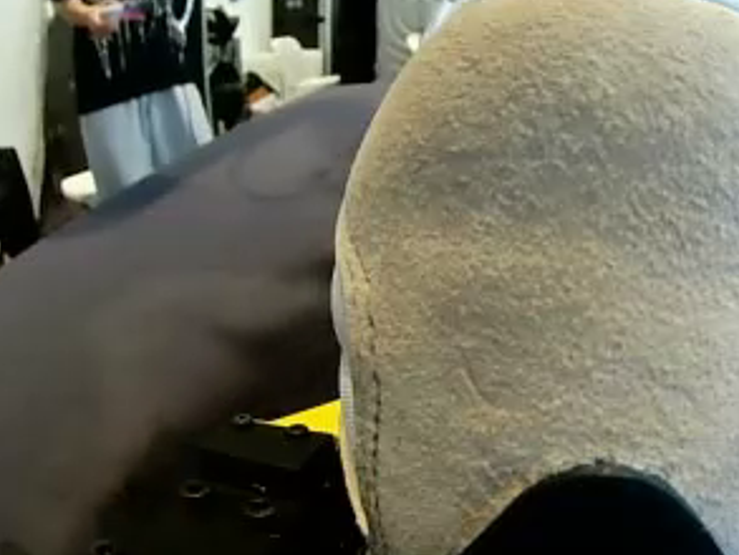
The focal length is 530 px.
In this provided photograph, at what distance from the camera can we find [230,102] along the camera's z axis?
125.56 inches

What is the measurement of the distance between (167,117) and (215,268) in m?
1.32

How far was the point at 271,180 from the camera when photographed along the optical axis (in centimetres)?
42.1

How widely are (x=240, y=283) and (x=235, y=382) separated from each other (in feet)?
0.26

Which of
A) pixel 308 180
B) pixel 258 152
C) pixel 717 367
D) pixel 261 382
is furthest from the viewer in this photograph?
pixel 258 152

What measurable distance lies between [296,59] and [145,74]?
3126 millimetres

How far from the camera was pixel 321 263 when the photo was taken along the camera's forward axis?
27.7 centimetres

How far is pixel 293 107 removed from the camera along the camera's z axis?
0.74 m

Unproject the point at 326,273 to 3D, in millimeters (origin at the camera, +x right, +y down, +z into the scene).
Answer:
(-22, -1, 266)

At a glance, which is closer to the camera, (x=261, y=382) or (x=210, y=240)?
(x=261, y=382)

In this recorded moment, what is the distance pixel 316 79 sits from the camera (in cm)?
403.4

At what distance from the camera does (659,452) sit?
0.169 feet

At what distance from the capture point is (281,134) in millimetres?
569

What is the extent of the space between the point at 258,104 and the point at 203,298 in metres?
3.94

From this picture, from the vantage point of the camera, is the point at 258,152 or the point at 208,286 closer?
the point at 208,286

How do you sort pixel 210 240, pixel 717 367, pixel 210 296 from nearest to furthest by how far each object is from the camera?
pixel 717 367 < pixel 210 296 < pixel 210 240

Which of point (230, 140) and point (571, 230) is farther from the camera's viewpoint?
point (230, 140)

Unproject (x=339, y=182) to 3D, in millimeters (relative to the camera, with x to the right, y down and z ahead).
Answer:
(-24, -69, 397)

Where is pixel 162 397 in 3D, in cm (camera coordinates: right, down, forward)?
(-8.2, 4.6, 19.0)

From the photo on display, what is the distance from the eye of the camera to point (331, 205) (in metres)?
0.35

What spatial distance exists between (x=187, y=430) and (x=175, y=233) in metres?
0.19

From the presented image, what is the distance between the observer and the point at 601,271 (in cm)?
5.3

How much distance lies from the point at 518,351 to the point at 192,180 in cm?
43.5
